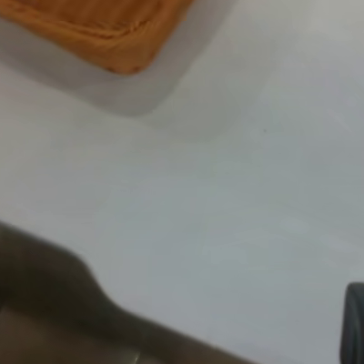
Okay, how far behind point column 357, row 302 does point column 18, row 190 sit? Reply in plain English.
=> Depth difference is 32.1 cm.
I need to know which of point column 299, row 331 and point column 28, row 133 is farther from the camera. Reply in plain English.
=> Point column 28, row 133 is farther.
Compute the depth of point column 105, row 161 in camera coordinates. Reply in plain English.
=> I'd estimate 44.1 cm.
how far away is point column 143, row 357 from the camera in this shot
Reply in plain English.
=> Its depth is about 121.8 cm.
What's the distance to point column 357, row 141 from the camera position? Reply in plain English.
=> Its depth is about 44.5 cm.
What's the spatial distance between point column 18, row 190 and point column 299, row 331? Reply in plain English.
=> About 23.6 cm, straight-line.
